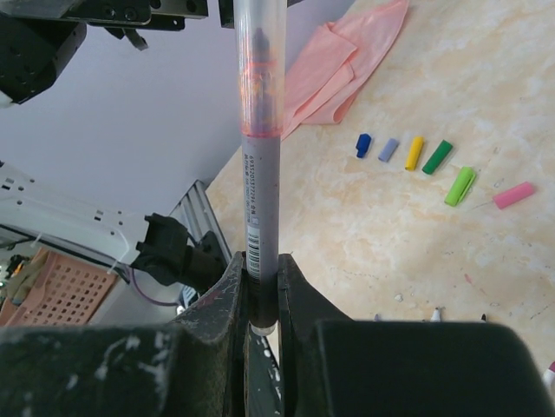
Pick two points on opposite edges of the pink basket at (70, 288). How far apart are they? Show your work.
Real size ≈ 17.0 cm
Edge pixels: (34, 283), (90, 317)
Size in pixels = √((90 - 34)² + (317 - 283)²) = 66 px
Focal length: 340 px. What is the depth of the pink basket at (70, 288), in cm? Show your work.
Depth = focal length · real size / size in pixels = 340 · 17.0 / 66 = 87.6 cm
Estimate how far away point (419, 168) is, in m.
0.394
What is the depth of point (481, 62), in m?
0.398
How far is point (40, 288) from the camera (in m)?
0.788
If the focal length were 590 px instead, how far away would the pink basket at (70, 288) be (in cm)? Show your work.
Depth = focal length · real size / size in pixels = 590 · 17.0 / 66 = 152.0 cm
